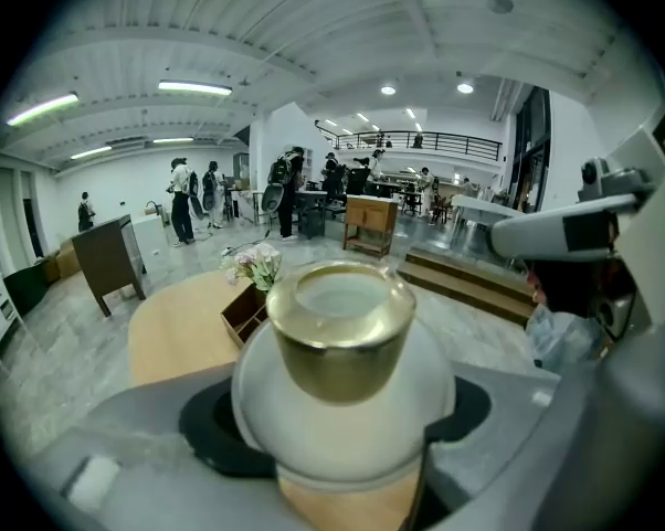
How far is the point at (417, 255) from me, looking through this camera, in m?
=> 1.833 meters
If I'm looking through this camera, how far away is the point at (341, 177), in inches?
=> 117.8 inches
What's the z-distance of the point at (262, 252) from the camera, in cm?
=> 40.5 centimeters
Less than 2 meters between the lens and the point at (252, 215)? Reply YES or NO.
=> NO
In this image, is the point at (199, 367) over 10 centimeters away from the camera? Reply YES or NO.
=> YES
